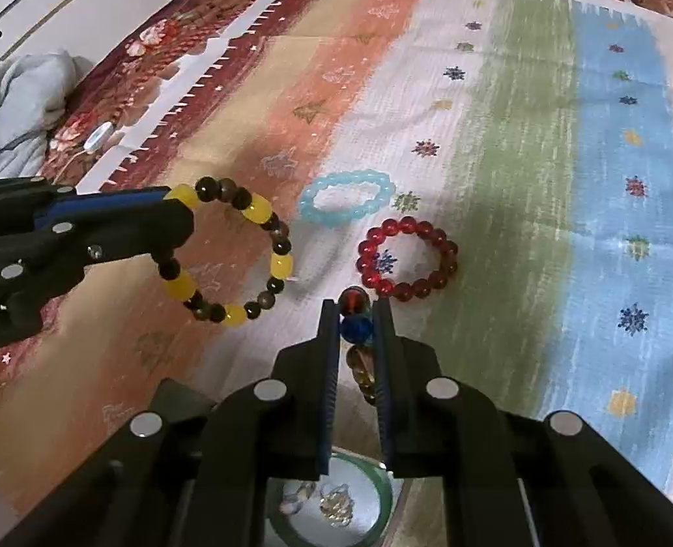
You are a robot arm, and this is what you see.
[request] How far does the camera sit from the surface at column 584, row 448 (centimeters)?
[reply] 6.0 centimeters
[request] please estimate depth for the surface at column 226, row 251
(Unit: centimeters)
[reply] 32.8 centimeters
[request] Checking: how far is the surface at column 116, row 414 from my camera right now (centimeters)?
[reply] 26.7 centimeters
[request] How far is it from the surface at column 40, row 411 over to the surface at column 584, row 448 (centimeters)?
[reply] 41.2 centimeters
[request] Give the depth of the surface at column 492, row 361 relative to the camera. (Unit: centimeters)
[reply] 23.9 centimeters
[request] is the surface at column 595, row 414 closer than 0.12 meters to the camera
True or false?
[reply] false
